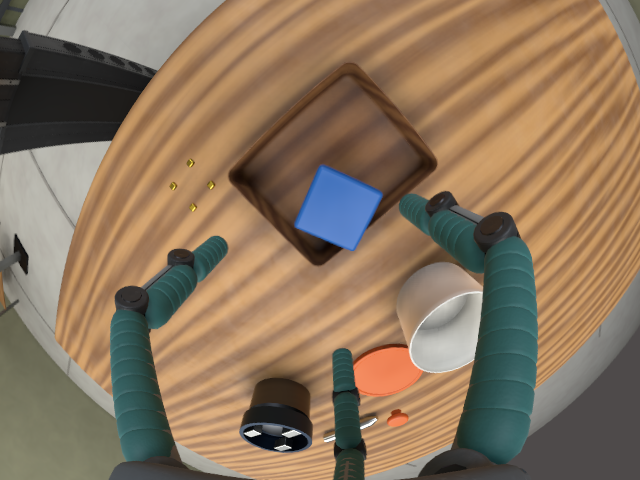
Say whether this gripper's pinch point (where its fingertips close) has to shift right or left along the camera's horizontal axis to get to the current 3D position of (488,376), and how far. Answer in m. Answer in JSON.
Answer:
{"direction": "right", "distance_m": 0.032}

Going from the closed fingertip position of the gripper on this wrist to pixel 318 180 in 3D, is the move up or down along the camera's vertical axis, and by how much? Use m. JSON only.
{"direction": "up", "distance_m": 0.073}

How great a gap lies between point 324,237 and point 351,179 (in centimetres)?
5.5

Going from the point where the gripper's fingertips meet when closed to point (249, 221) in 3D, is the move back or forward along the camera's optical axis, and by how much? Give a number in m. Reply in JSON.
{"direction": "forward", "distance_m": 0.118}

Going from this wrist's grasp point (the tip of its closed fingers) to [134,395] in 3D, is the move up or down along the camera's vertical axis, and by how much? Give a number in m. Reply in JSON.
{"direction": "down", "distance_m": 0.017}

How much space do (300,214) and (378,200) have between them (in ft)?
0.221

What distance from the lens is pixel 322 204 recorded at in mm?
212

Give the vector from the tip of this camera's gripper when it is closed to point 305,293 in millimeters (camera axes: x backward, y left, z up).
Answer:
(-149, 20, -43)

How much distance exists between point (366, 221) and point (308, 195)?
54 millimetres

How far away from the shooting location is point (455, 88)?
8.86 inches

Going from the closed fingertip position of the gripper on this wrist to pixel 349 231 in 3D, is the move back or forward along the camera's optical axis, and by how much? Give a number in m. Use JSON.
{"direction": "forward", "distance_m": 0.054}

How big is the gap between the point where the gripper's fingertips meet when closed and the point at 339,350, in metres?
0.064

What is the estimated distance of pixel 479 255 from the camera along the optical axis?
70 mm

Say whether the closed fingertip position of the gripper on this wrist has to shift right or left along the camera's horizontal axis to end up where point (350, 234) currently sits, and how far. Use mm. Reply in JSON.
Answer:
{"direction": "right", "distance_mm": 25}

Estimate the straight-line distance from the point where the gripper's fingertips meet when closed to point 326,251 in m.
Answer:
0.110

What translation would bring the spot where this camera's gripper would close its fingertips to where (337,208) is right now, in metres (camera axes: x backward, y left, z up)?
(-0.047, -0.013, 0.051)

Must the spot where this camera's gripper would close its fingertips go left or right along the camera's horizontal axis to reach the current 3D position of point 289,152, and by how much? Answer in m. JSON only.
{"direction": "left", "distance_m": 0.034}

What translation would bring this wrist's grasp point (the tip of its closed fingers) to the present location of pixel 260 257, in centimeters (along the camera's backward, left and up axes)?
(-13.3, 7.3, 0.3)

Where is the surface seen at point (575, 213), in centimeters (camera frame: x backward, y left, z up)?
(-26.6, -42.1, 4.4)

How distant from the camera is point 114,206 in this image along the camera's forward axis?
0.278 metres
